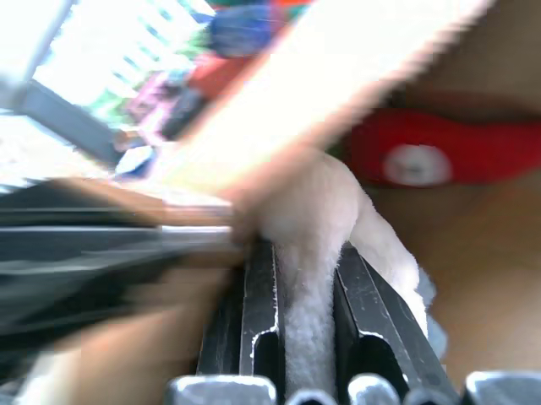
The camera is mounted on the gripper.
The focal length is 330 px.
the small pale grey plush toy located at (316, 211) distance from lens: 7.9 centimetres
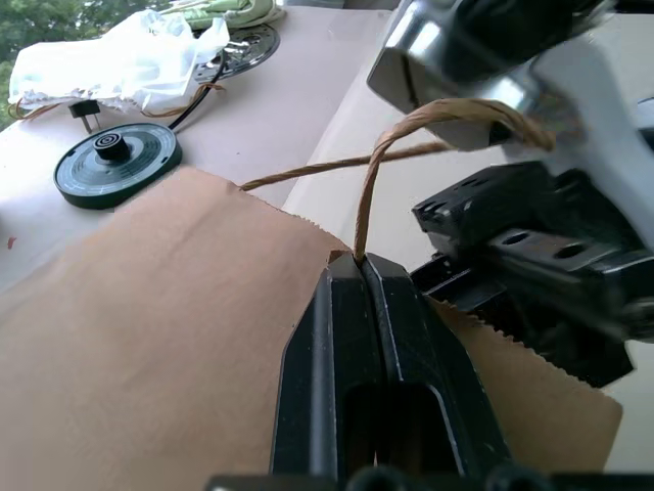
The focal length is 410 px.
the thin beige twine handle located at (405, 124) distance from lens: 9.8 centimetres
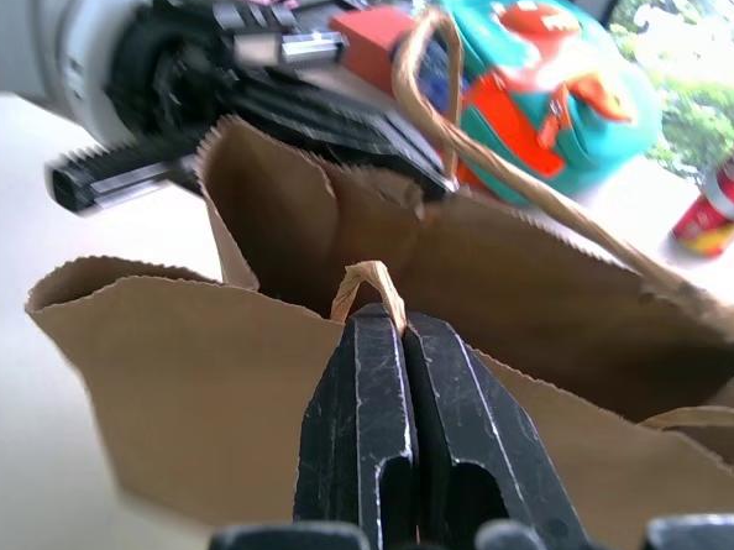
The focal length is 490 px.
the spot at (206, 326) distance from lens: 11.3 centimetres
